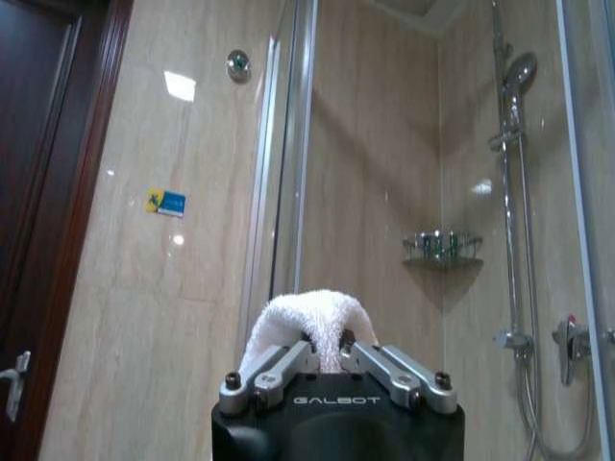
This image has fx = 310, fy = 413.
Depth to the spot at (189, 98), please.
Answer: The z-distance from the camera to the spot at (189, 98) is 116.0 cm.
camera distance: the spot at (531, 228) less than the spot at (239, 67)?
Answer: Yes.
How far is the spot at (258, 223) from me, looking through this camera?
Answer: The camera is separated from the spot at (258, 223) by 113.3 cm.
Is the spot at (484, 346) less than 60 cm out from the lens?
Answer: No.
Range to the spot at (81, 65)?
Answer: The camera depth at the spot at (81, 65) is 114.9 cm.
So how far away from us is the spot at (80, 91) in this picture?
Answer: Along the camera's viewing axis, the spot at (80, 91) is 113.4 cm out.
